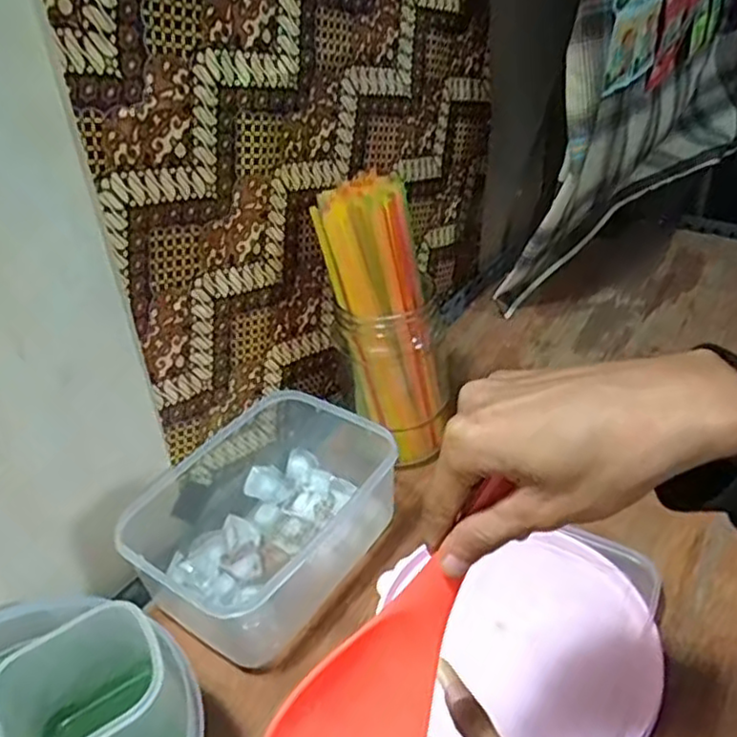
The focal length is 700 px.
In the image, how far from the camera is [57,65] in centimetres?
37.7

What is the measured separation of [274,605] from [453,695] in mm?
182

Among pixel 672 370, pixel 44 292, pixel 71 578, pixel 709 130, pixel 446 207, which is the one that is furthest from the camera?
pixel 709 130

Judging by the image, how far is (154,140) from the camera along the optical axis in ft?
1.45

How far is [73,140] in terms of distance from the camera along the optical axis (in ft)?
1.31

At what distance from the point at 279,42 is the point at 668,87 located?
0.60m

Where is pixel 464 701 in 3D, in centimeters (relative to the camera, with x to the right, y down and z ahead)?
(5.3, 18.3, 38.2)

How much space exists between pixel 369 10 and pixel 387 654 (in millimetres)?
488

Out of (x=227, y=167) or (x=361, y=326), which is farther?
(x=361, y=326)

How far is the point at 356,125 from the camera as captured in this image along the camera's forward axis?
1.952 ft

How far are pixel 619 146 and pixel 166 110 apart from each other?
560 millimetres

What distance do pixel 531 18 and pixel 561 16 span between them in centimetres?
4.4

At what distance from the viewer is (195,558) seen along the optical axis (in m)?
0.54

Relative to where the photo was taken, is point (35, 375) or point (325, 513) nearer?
point (35, 375)

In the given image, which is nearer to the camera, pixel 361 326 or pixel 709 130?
pixel 361 326

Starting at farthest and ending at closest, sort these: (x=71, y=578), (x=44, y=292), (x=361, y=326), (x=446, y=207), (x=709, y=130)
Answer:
(x=709, y=130) > (x=446, y=207) > (x=361, y=326) > (x=71, y=578) > (x=44, y=292)

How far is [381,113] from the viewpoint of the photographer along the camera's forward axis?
615 millimetres

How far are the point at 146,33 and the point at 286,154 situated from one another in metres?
0.14

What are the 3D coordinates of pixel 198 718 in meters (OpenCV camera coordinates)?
(-0.092, 0.189, 0.376)

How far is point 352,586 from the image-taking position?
541mm

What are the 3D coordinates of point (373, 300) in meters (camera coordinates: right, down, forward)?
(0.004, -0.053, 0.540)

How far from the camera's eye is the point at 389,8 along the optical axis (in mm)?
582

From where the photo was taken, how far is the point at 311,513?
58.7 cm
